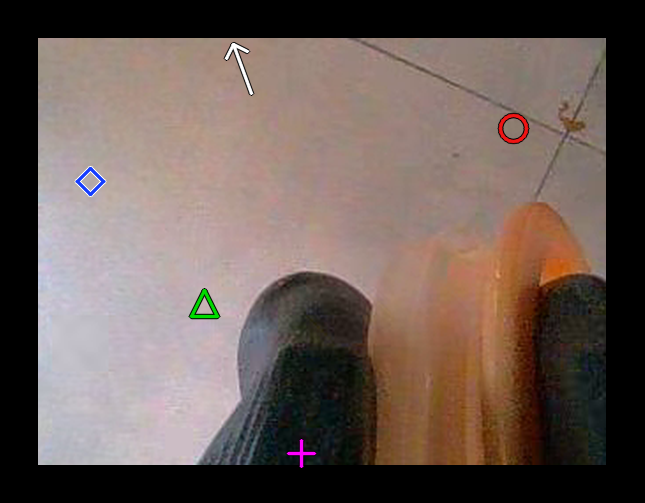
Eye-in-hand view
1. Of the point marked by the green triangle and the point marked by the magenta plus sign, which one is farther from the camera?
point marked by the green triangle
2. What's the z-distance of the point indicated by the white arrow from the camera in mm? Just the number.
687
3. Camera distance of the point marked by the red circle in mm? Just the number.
635
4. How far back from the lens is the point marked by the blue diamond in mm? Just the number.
713
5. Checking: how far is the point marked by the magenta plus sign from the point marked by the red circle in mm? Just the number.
611
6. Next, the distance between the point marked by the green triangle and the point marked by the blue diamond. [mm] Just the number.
160
